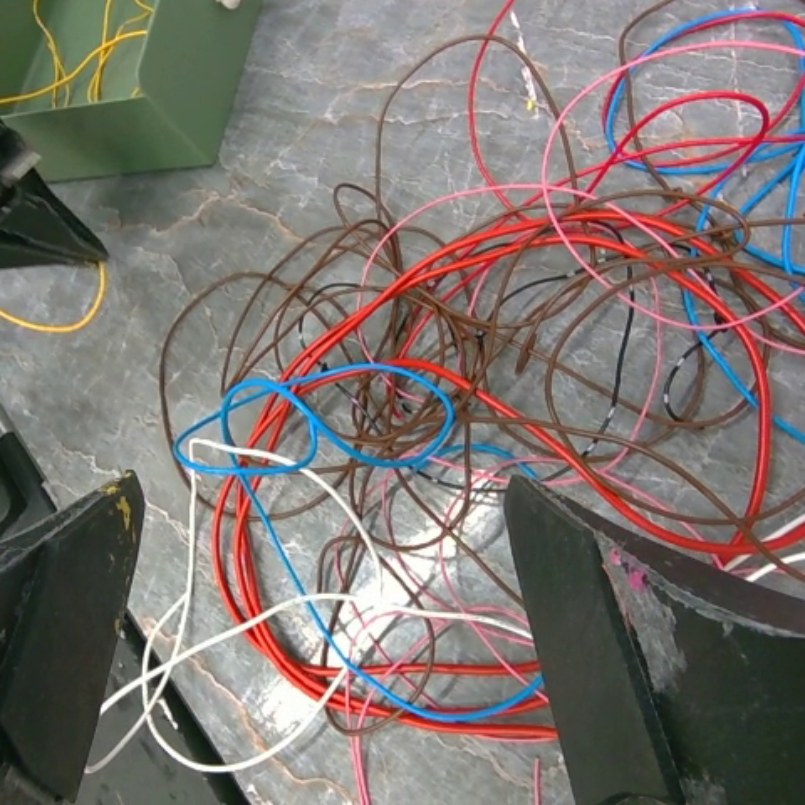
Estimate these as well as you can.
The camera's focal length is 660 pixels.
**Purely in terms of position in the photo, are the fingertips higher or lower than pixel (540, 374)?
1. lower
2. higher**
1.

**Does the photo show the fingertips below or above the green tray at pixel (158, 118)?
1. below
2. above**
1.

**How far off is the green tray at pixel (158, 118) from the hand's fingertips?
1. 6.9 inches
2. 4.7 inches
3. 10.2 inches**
3.

